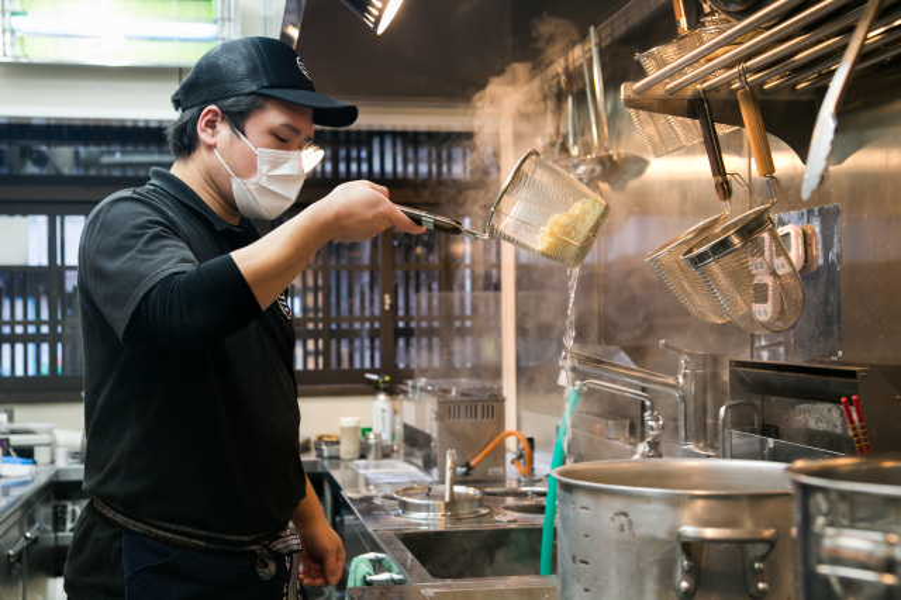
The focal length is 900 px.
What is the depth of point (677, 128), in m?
1.862
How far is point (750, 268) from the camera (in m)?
1.526
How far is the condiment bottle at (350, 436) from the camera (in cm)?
420.3
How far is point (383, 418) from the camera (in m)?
4.430
